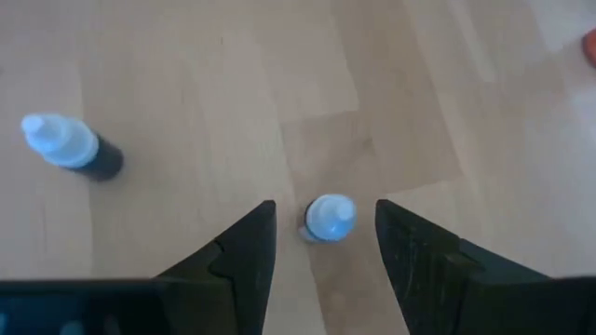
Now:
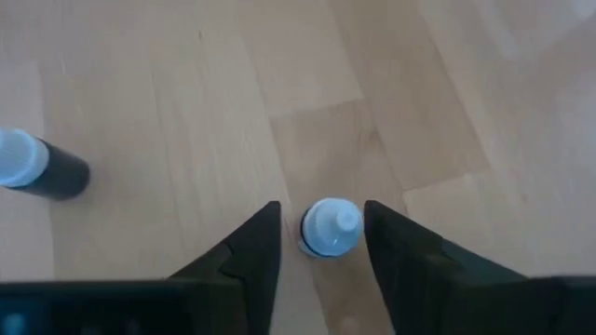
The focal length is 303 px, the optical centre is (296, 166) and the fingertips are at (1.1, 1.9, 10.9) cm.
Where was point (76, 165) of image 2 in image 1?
[115, 152]
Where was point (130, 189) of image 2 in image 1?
[158, 176]
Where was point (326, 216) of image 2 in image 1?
[327, 208]
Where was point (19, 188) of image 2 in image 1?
[73, 169]
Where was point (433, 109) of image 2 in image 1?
[418, 122]
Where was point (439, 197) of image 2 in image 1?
[419, 199]
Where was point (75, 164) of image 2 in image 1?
[114, 151]
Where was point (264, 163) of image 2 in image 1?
[273, 161]
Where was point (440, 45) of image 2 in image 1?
[428, 64]
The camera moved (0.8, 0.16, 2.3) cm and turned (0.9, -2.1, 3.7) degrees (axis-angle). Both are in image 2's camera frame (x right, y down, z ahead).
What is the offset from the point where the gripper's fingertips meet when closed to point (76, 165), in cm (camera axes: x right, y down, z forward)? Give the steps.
In image 1: (115, 152)
Lens distortion: small
With the camera's turn undone = (115, 152) rotated by (-0.9, 2.1, -3.7) degrees = (129, 168)
Parallax in x = 129 - 76 = 53 px
Pixels from centre = 129 - 296 = -167 px
Depth = (focal length × move right - pixels from centre × move ahead) / parallax = (303 × 0.8 - (-167) × 2.3) / 53 = (242.4 - (-384.1)) / 53 = 626.5 / 53 = 11.8 cm
Right of the camera = (x - centre x) × depth / focal length = (76 - 296) × 11.8 / 303 = -8.6 cm
Down from the camera = (y - centre y) × depth / focal length = (165 - 166) × 11.8 / 303 = 0.0 cm
Offset = (right, down, depth) - fingertips = (-8.6, 0.0, 11.8) - (1.1, 1.9, 10.9) = (-9.7, -1.9, 0.9) cm
Is that point where the fingertips would close? no
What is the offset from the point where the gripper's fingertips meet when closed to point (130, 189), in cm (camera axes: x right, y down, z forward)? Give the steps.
In image 1: (158, 176)
Lens distortion: small
With the camera's turn undone = (158, 176) rotated by (-0.9, 2.1, -3.7) degrees = (172, 189)
Parallax in x = 172 - 130 = 42 px
Pixels from centre = 172 - 296 = -124 px
Depth = (focal length × move right - pixels from centre × move ahead) / parallax = (303 × 0.8 - (-124) × 2.3) / 42 = (242.4 - (-285.2)) / 42 = 527.6 / 42 = 12.6 cm
Right of the camera = (x - centre x) × depth / focal length = (130 - 296) × 12.6 / 303 = -6.9 cm
Down from the camera = (y - centre y) × depth / focal length = (189 - 166) × 12.6 / 303 = 1.0 cm
Offset = (right, down, depth) - fingertips = (-6.9, 1.0, 12.6) - (1.1, 1.9, 10.9) = (-8.0, -0.9, 1.7) cm
Is that point where the fingertips would close? no
